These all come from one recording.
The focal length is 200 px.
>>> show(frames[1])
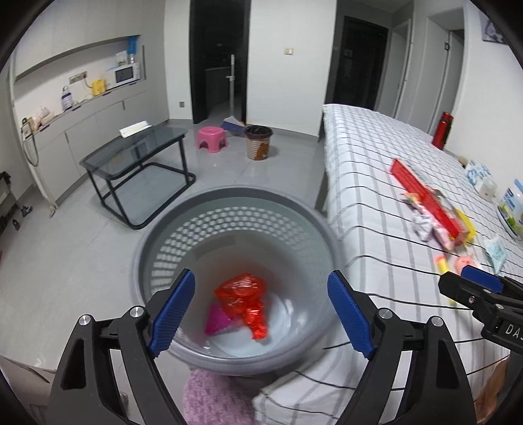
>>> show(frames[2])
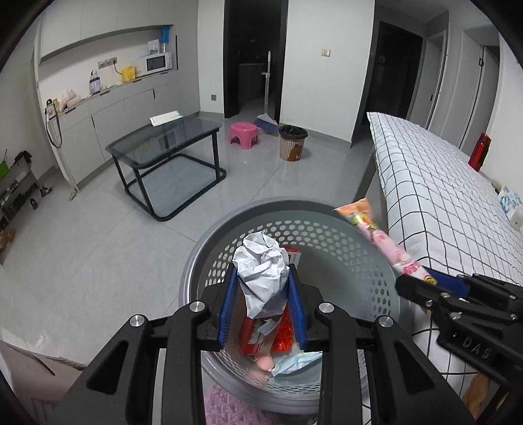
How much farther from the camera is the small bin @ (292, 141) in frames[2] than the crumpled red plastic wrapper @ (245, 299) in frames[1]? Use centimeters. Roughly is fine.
125 cm

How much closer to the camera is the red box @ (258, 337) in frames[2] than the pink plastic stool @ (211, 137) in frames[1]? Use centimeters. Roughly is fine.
150 cm

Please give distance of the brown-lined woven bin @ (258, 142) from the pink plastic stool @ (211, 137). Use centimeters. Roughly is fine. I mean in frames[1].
49 cm

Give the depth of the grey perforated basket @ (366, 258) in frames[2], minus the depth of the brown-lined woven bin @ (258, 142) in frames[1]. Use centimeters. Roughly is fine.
-141 cm

